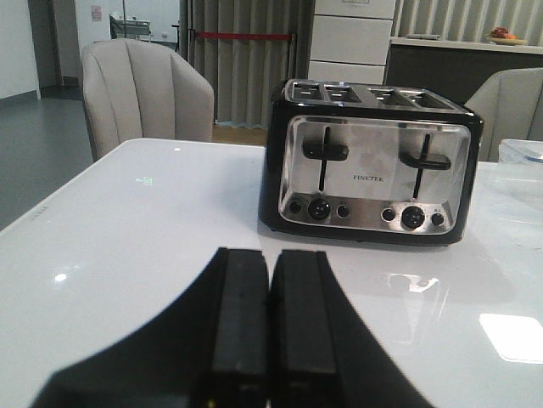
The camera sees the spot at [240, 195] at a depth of 66.4 cm.
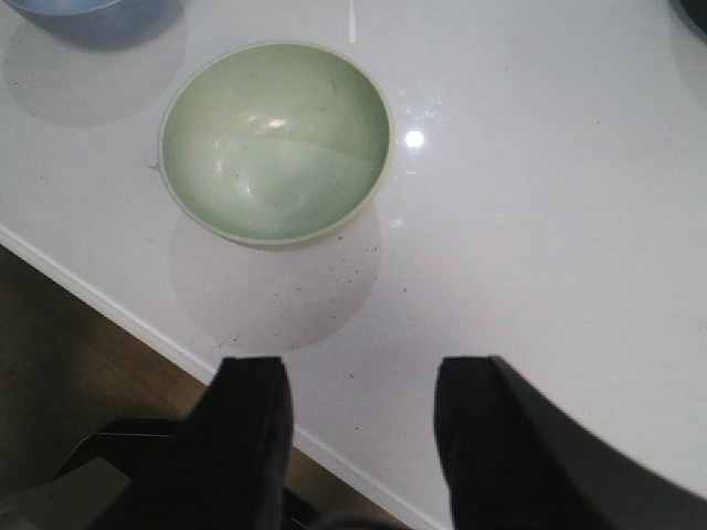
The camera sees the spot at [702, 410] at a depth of 30.8 cm.
